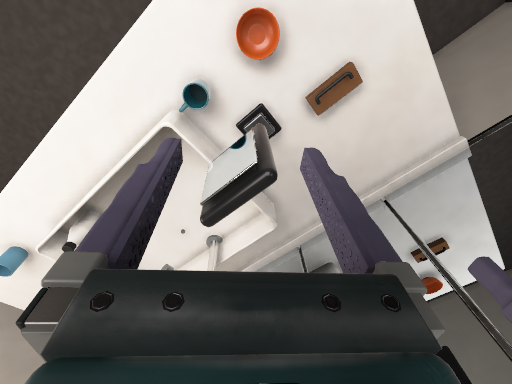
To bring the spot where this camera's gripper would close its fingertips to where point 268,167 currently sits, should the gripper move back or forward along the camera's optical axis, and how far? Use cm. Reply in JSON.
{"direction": "forward", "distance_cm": 11.2}

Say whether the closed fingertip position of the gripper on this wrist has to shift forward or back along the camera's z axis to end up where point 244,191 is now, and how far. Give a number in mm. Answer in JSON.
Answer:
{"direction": "forward", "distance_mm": 119}

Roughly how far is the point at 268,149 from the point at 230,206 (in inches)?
3.61

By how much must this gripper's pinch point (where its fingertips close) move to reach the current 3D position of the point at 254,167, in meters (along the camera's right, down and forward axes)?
(0.007, -0.004, 0.132)

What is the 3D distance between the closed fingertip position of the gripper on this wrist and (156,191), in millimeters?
71

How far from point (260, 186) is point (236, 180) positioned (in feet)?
0.137

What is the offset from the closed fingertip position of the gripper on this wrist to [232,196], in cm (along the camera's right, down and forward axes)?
(-2.0, 3.1, 12.5)

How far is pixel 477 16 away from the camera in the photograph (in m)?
1.342

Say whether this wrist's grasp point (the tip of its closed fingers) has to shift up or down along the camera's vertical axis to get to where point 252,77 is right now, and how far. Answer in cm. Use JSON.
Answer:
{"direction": "up", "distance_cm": 27.8}

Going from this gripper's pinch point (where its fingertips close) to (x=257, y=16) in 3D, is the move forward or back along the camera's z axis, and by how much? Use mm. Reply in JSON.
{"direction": "forward", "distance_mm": 396}

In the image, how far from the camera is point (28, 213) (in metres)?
0.853

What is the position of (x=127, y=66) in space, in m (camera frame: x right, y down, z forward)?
(-0.325, -0.317, 0.617)

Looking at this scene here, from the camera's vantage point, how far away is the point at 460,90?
1.123 metres

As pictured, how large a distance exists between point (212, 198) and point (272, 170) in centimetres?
9.5

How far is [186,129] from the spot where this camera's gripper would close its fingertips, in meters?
0.529

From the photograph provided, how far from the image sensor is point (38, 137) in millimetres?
1586

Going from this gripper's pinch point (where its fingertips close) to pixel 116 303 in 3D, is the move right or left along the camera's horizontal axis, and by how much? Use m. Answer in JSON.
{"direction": "left", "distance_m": 0.022}

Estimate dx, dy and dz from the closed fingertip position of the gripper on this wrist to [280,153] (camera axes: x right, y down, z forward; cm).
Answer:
(8.6, -9.7, 60.9)

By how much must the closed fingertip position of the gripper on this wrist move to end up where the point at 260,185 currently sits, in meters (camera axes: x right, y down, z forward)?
(0.014, 0.018, 0.114)

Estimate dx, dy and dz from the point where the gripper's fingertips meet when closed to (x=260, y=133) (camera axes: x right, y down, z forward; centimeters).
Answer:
(1.5, -6.2, 20.0)
